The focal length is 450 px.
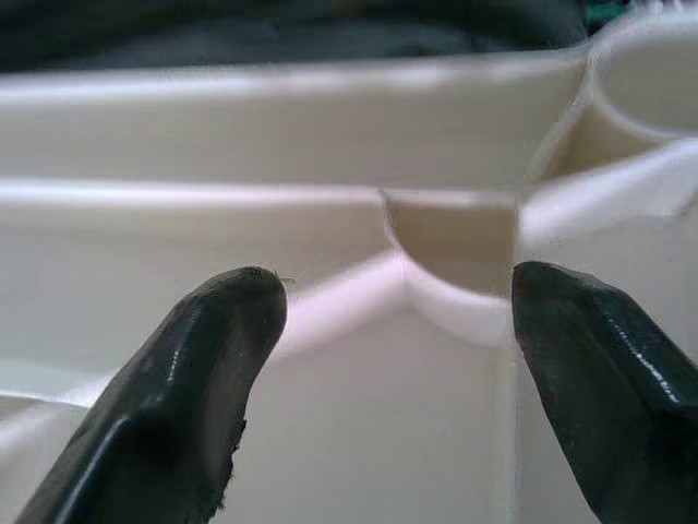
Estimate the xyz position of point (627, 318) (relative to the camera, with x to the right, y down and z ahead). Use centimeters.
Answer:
(4.1, 0.9, 6.7)

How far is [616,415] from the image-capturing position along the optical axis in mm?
63

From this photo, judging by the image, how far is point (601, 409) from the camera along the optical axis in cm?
6.6

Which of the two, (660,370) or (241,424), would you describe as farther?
(241,424)

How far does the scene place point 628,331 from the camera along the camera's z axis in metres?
0.07

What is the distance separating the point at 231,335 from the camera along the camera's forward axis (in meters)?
0.07

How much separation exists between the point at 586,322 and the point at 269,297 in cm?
5.8

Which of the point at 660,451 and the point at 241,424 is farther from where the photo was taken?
the point at 241,424

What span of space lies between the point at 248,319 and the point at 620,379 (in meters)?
0.06

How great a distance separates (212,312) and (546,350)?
6.0 cm

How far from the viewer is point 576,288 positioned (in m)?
0.07

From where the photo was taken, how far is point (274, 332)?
0.318 ft

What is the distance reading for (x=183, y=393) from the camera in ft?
0.20

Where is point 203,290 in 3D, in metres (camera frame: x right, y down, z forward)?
(-0.027, 0.005, 0.079)

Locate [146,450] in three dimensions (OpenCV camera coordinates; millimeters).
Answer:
(-26, 24, 56)

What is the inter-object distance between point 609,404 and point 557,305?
0.062 ft

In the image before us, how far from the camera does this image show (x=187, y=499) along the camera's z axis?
2.44 inches

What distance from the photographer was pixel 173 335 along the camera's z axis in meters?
0.07

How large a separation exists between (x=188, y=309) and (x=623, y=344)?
6.6 centimetres
